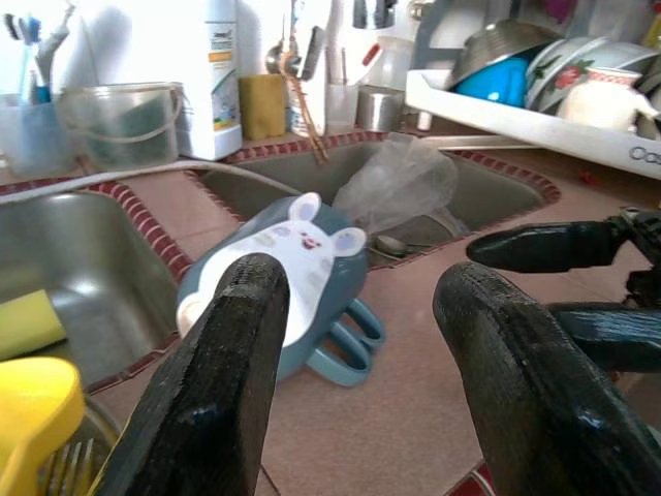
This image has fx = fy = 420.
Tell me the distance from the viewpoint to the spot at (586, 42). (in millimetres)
620 mm

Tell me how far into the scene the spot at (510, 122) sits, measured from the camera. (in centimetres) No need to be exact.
59 cm

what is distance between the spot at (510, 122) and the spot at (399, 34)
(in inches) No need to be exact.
12 in

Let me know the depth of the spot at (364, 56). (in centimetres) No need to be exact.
69 cm

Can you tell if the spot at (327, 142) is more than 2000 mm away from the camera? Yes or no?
No

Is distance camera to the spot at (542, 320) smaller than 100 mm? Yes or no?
Yes

